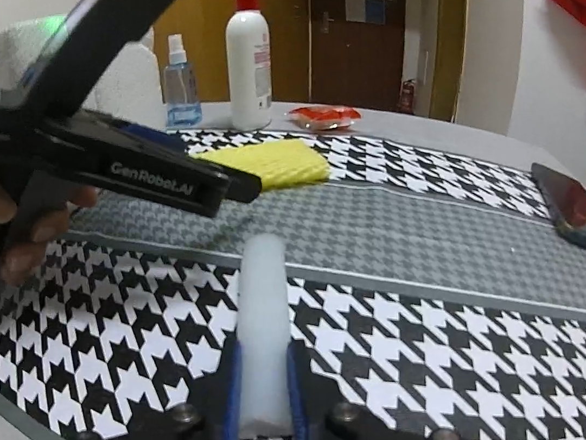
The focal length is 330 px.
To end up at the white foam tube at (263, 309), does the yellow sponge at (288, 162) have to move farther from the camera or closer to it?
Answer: closer
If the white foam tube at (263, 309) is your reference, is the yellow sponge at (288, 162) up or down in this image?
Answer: up
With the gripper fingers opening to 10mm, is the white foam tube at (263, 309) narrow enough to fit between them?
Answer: nope
